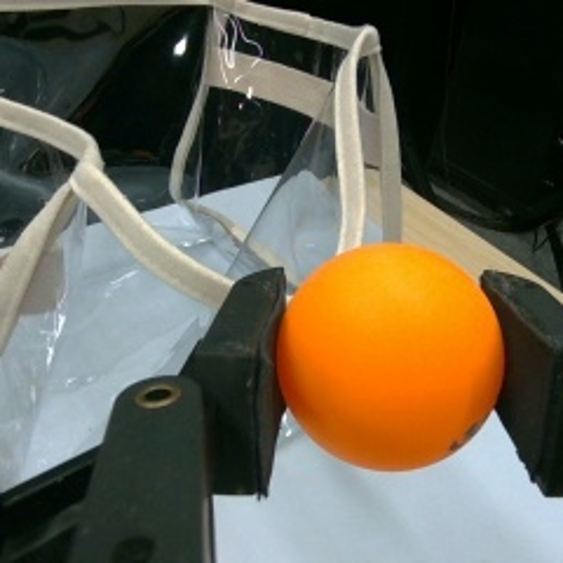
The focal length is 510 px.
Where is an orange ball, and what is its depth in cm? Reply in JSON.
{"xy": [388, 338], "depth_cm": 8.1}
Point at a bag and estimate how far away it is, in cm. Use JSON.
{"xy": [116, 153], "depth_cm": 34.4}
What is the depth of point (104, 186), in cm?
14.4
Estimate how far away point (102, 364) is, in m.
0.33
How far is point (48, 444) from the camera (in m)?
0.28
